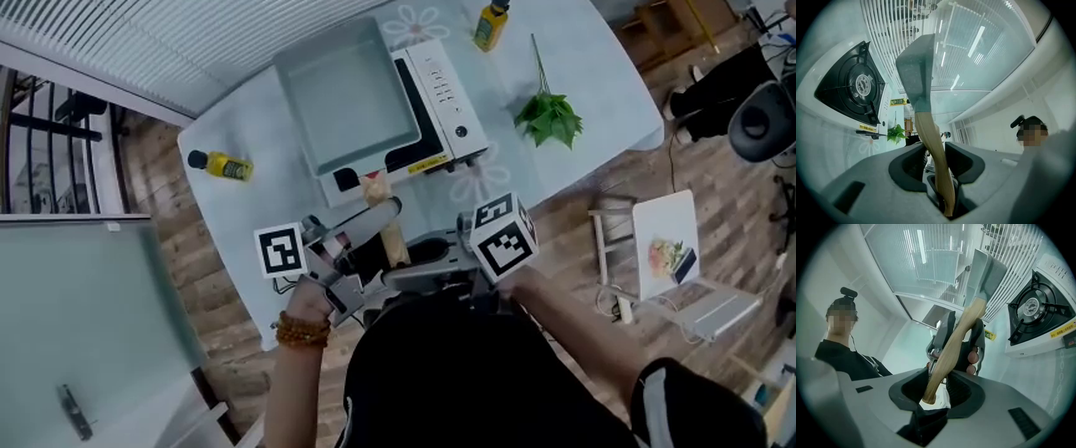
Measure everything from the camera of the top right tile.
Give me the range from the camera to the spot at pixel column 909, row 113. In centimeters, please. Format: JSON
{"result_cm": 139.7}
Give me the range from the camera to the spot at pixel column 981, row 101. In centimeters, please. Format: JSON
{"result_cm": 142.2}
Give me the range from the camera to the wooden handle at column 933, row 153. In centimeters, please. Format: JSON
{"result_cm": 8.7}
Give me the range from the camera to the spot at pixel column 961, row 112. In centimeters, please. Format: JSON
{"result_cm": 212.9}
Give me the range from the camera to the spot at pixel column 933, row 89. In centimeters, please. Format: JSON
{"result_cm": 80.6}
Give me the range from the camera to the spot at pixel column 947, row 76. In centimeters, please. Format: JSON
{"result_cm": 64.6}
